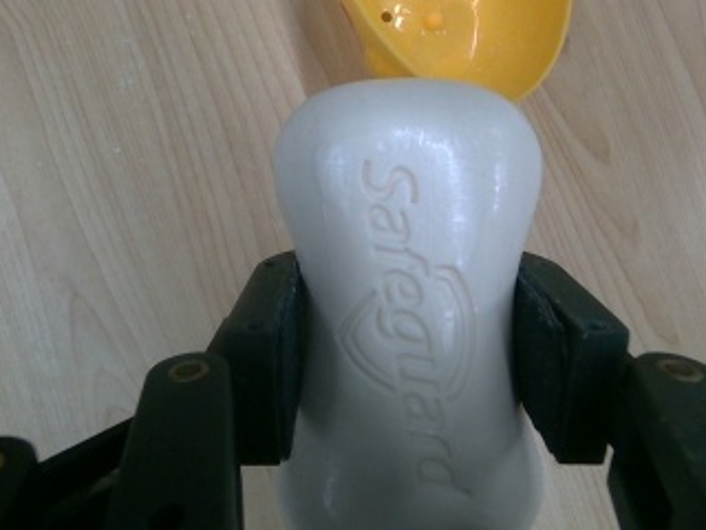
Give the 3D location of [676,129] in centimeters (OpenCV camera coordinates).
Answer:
(14.1, -5.9, 20.4)

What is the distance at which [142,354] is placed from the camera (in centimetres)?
18.7

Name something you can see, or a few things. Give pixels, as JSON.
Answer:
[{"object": "white soap bar", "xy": [407, 288]}]

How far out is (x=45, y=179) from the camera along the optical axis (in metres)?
0.19

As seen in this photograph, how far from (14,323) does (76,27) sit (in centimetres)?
11.8

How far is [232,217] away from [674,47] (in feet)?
0.67

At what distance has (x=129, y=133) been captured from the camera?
0.19m

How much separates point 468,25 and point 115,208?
6.21 inches

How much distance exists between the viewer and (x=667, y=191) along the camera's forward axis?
202 mm

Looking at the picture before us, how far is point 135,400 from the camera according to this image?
0.19 m

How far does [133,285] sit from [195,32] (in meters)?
0.10

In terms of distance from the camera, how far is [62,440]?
0.18 m

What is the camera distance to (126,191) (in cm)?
18.9

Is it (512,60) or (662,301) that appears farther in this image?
(662,301)

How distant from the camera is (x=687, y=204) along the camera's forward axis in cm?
20.2

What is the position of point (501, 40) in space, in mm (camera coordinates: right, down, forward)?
(59, -88, 186)

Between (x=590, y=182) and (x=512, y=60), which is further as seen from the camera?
(x=590, y=182)
